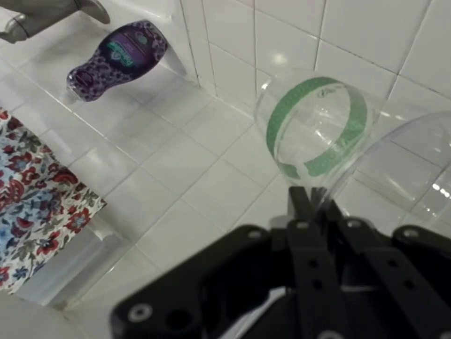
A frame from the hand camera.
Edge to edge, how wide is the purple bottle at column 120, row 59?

I'd estimate 3.7 in.

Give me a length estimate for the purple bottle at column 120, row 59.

8.8 in.

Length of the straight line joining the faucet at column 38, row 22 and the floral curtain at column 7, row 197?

Close to 20.4 in.

